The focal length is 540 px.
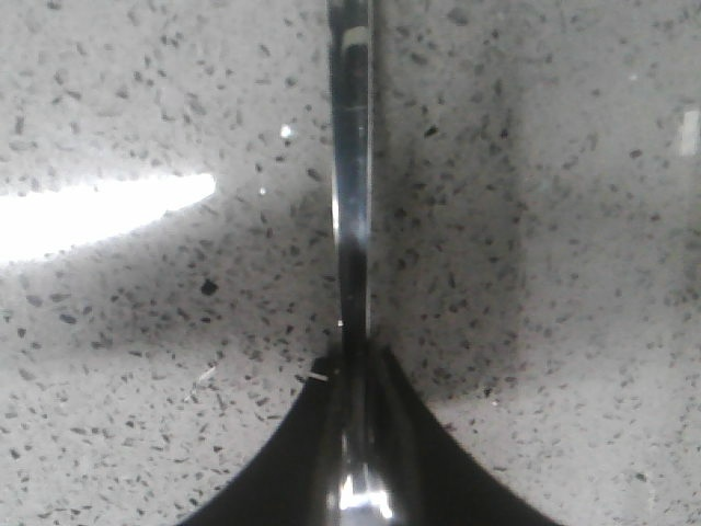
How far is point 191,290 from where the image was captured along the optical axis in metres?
0.112

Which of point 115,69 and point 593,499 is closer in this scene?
point 115,69

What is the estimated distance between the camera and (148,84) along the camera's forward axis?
0.317ft

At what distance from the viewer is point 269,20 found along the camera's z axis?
0.312ft

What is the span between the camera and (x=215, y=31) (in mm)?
95

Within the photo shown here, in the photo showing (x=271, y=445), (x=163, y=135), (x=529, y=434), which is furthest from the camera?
(x=529, y=434)

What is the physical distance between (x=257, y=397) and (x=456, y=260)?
5.4cm

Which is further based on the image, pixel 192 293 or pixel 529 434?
pixel 529 434

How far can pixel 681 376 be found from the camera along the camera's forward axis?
13.4 cm

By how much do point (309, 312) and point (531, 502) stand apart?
8.2cm

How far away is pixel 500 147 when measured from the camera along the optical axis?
10.8 centimetres

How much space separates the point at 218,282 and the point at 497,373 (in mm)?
68

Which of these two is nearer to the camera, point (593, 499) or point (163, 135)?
point (163, 135)

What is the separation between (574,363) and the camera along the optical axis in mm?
129

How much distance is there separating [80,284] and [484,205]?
0.084 meters

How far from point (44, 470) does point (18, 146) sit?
0.074 meters

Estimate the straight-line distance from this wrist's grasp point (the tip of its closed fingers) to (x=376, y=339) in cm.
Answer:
1.3

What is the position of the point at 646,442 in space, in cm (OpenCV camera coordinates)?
(7.7, 5.0, 14.1)

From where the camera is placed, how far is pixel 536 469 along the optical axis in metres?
0.140

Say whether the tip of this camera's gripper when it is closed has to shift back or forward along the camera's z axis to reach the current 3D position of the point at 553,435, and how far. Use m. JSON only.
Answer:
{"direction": "forward", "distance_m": 0.020}

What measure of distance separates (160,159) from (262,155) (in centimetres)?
1.9

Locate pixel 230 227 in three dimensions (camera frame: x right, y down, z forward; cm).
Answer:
(-2.3, -0.5, 10.8)

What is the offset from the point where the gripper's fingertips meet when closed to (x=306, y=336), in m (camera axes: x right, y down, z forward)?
(-0.012, -0.013, 0.002)

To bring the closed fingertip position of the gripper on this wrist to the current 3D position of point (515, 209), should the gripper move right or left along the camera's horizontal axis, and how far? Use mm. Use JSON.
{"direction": "right", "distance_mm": 32}

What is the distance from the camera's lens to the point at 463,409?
0.131m

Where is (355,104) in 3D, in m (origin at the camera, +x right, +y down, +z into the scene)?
(0.002, -0.027, 0.100)

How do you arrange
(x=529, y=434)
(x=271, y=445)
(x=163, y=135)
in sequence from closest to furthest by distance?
1. (x=271, y=445)
2. (x=163, y=135)
3. (x=529, y=434)
